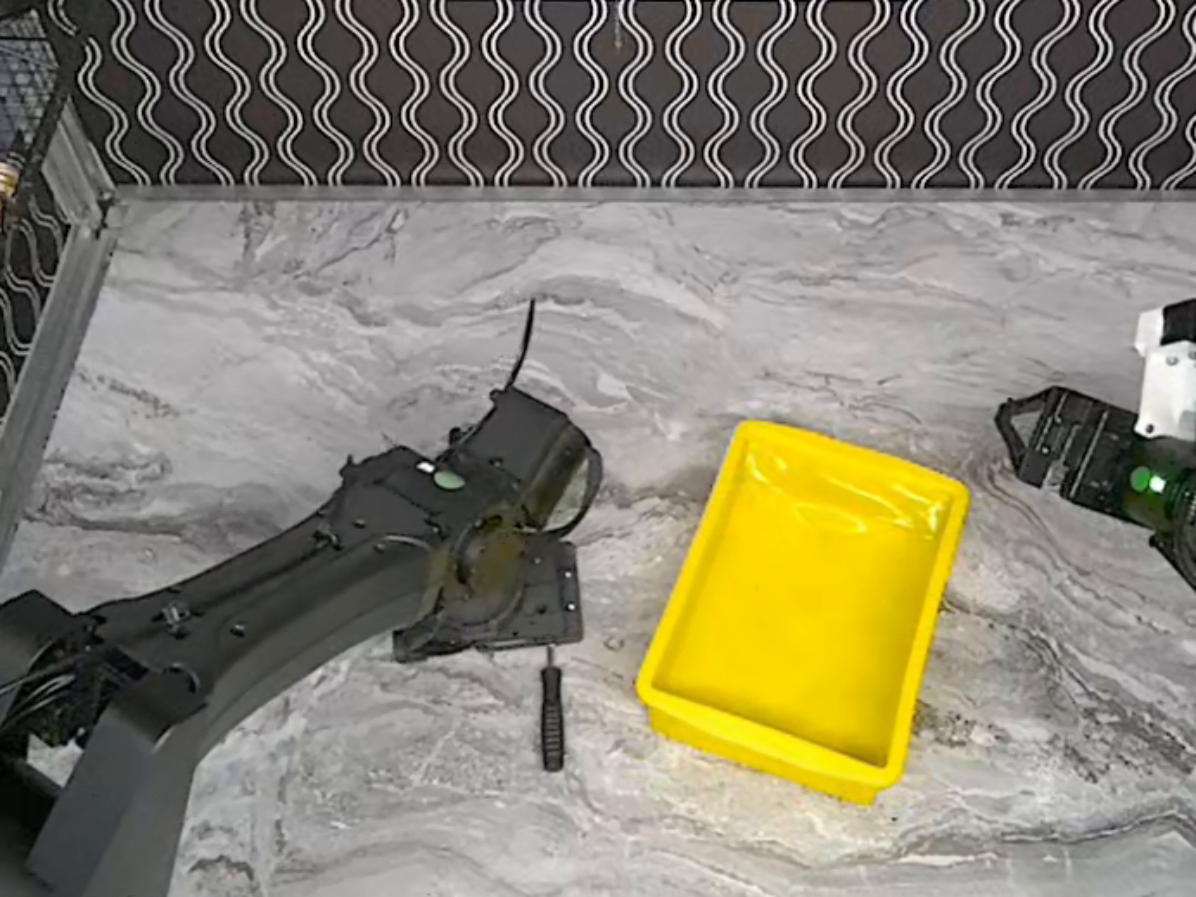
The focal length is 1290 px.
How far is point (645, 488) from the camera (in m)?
1.030
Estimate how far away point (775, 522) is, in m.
1.004
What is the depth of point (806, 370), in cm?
110.4
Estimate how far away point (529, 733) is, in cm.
90.1
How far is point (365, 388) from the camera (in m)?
1.088
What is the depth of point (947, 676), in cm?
93.5
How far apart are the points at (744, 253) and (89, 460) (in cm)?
59.0
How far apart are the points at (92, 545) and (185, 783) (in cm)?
59.0
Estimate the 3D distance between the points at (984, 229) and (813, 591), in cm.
43.1
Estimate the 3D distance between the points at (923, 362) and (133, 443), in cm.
66.6
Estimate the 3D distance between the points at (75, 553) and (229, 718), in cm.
55.2
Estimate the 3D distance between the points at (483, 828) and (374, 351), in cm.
42.2
